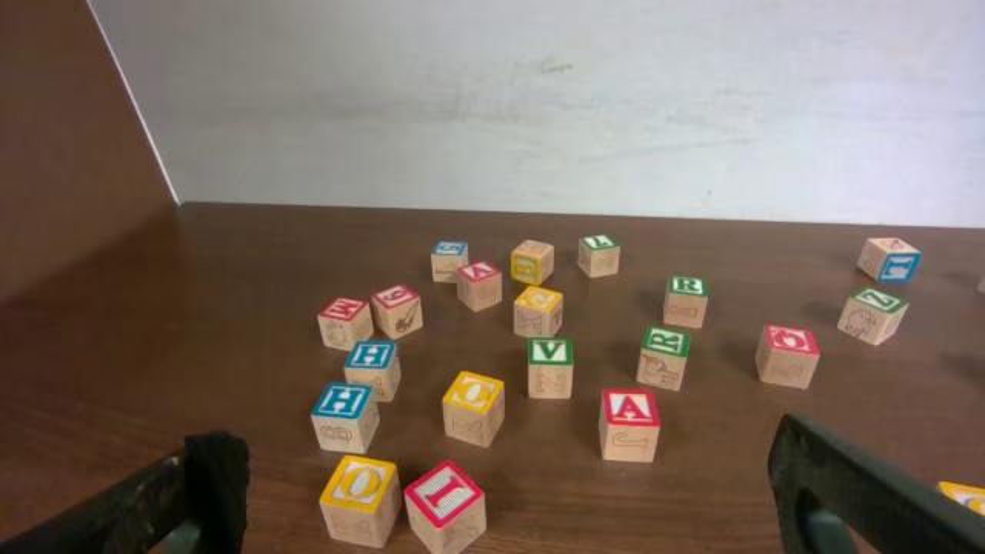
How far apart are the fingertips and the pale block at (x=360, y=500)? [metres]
roughly 0.182 m

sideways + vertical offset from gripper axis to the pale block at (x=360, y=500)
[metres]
left 0.065 m, down 0.136 m

